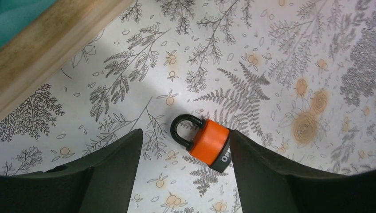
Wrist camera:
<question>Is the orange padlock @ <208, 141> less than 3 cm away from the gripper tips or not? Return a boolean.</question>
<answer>false</answer>
